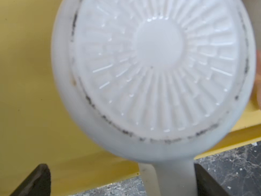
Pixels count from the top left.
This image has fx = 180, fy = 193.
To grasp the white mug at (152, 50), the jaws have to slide right.
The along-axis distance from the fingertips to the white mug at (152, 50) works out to 0.3 inches.
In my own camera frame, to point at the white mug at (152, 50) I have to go up.
